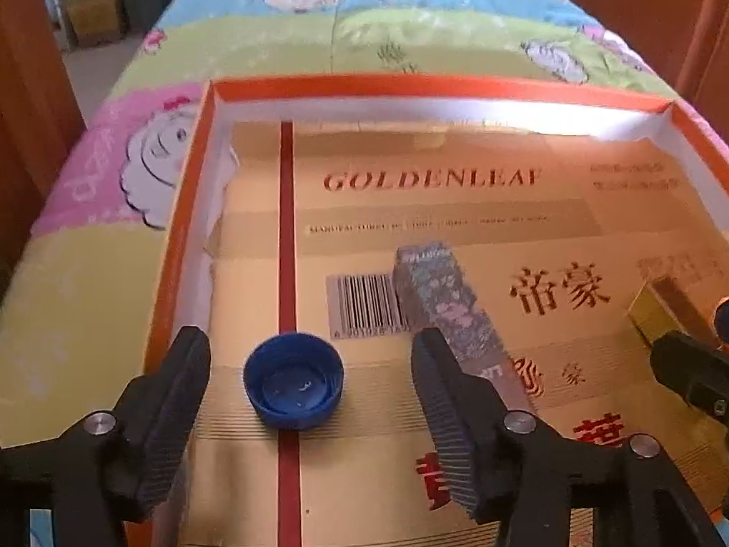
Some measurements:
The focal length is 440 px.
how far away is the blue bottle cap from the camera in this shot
13.4 centimetres
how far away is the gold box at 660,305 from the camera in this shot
13.0 centimetres
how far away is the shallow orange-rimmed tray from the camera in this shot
14.9 centimetres
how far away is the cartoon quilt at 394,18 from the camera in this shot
35.7 centimetres
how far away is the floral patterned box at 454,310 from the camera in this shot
13.1 centimetres
